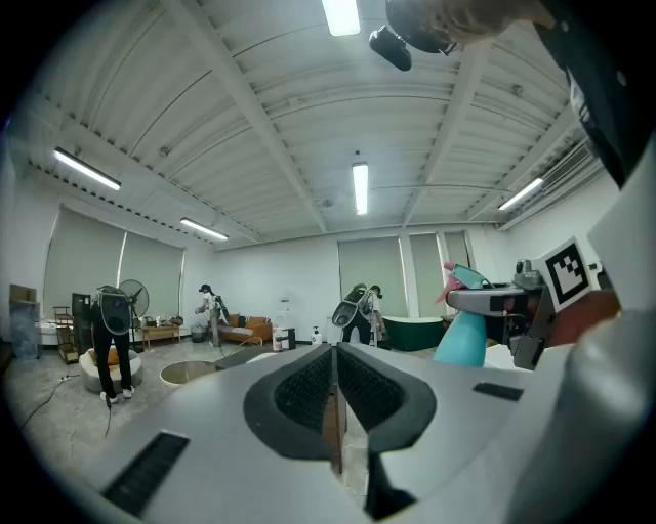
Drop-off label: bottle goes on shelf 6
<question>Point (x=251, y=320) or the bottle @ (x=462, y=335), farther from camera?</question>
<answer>point (x=251, y=320)</answer>
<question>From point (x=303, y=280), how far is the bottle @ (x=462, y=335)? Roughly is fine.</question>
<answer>3.7 m</answer>
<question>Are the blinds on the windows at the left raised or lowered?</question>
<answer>Lowered</answer>
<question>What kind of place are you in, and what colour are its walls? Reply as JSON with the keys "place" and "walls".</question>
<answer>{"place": "large indoor room", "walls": "white"}</answer>
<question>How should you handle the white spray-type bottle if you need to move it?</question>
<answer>Grip its body and keep it upright.</answer>
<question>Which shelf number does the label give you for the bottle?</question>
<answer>Shelf 6</answer>
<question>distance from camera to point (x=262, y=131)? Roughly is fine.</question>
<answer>1.1 m</answer>
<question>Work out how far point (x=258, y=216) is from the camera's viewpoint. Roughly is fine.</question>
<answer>3.1 m</answer>
